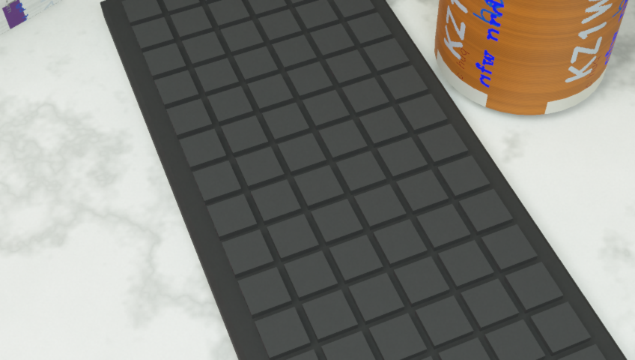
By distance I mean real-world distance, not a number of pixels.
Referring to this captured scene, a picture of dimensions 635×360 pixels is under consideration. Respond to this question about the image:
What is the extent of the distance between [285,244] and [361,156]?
0.053m

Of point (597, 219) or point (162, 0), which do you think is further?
point (162, 0)

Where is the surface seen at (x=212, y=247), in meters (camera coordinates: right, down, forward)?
(-0.042, 0.027, 0.368)

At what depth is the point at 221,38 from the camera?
0.439 m

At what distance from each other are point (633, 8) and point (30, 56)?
300 mm

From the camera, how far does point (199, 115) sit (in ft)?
1.332

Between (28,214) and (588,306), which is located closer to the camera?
(588,306)

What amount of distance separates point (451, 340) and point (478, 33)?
132 millimetres

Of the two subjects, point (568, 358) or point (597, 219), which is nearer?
point (568, 358)

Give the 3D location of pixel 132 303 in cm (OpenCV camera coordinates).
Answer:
(-7.4, 4.9, 37.0)

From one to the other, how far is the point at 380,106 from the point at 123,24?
0.133 metres

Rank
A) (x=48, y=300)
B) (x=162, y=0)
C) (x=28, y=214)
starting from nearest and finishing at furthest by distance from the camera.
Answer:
(x=48, y=300) → (x=28, y=214) → (x=162, y=0)

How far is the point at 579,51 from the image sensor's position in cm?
38.8

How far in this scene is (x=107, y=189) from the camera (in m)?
0.404

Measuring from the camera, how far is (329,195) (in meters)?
0.379

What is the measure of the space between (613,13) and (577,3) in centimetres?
2.6

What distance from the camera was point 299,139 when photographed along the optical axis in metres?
0.396

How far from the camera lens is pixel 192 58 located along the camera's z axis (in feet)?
1.401

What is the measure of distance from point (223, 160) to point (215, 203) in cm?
2.5

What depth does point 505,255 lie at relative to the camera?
35.9cm

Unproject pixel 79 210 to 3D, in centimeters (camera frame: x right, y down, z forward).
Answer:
(-10.2, 1.3, 39.8)

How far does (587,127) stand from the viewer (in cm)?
41.9

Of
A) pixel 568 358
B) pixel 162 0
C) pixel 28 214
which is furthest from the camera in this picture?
pixel 162 0
